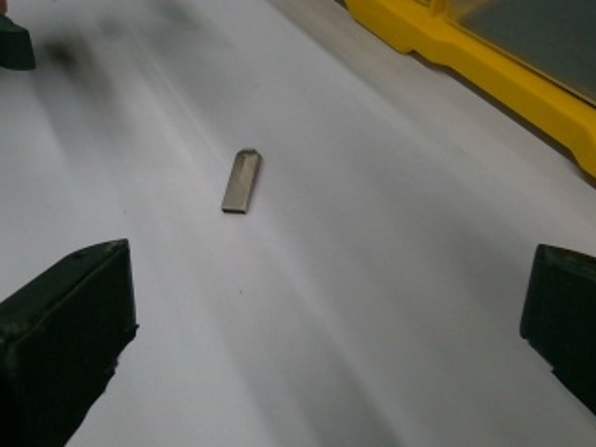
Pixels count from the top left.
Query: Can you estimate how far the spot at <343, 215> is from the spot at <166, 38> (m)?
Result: About 0.196 m apart.
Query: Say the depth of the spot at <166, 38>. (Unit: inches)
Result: Its depth is about 11.2 in.
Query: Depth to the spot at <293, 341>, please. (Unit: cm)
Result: Close to 16.4 cm.
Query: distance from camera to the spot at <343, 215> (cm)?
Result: I'd estimate 19.0 cm.
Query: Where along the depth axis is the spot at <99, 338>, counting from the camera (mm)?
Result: I'd say 73 mm.
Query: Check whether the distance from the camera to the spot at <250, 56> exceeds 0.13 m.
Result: yes
